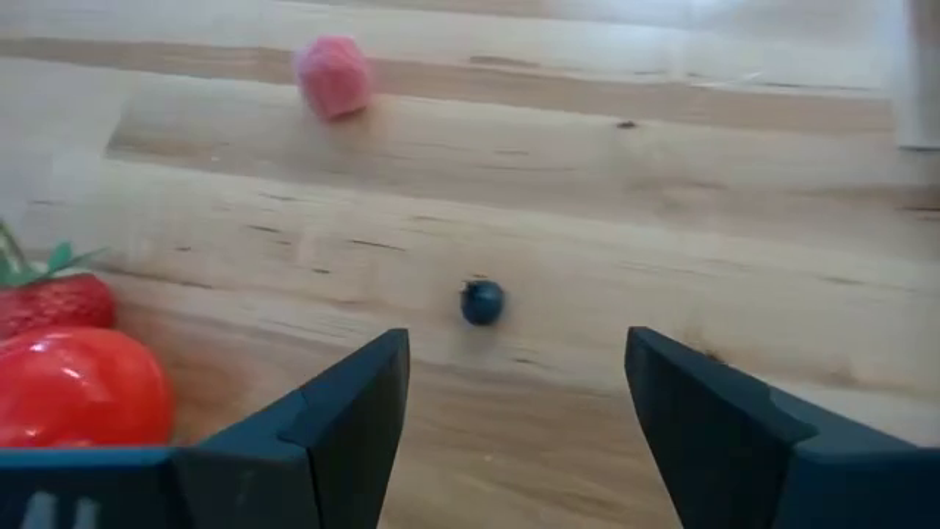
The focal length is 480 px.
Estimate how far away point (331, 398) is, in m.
0.070
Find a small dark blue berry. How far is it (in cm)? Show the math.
Location: (481, 303)
Edge pixels: (482, 276), (482, 325)
Size in pixels = 325 − 276 = 49 px
Actual size ≈ 1.6 cm
Distance = focal length × actual size ÷ size in pixels = 480 × 1.6 ÷ 49 = 15.7 cm
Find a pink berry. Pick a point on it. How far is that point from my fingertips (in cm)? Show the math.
Where the fingertips would meet: at (525, 347), depth ≈ 10.9 cm
Pink berry: at (334, 74), depth ≈ 17.0 cm
Forward = object depth − fingertip depth = 17.0 − 10.9 = 6.1 cm
Right of the fingertips ≈ -6.3 cm
Down from the fingertips ≈ -8.7 cm
Straight-line distance = √(forward² + right² + down²) = √(6.1² + (-6.3)² + (-8.7)²) = 12.4 cm
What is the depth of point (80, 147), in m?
0.198
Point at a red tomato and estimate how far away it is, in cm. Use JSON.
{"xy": [74, 390], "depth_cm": 12.5}
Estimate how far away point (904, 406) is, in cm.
14.4
